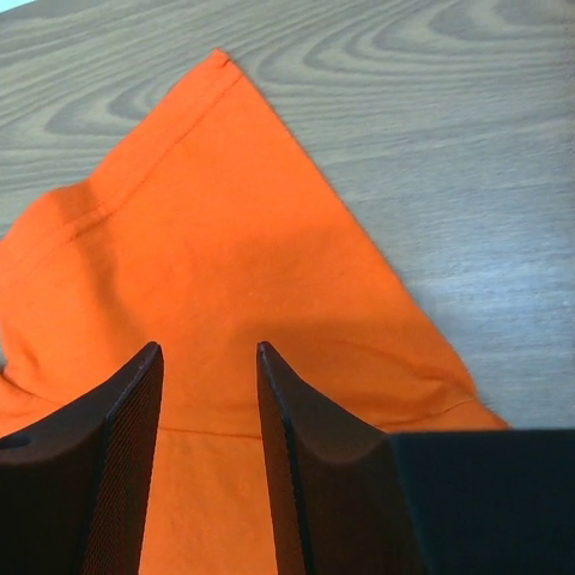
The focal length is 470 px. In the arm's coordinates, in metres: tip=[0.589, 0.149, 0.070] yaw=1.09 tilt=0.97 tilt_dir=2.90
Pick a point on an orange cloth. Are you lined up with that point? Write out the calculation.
Orange cloth: pixel (207, 242)
Spot straight below the gripper: (249, 343)
Error right in the image: about -0.017 m
Error up in the image: about 0.043 m
Image right, in the arm's axes = (cos(yaw), sin(yaw)) = (cos(1.09), sin(1.09)) = (0.462, 0.887)
Image up, in the arm's axes = (-sin(yaw), cos(yaw)) = (-0.887, 0.462)
Move = error right * image right + error up * image up = -0.017 * (0.462, 0.887) + 0.043 * (-0.887, 0.462) = (-0.046, 0.005) m
Target = tip + move = (0.589, 0.149) + (-0.046, 0.005) = (0.543, 0.154) m
Length of the move = sqrt((-0.046)^2 + 0.005^2) = 0.046 m
Lined up (within 0.02 m)? 0.046 >= 0.02, so no
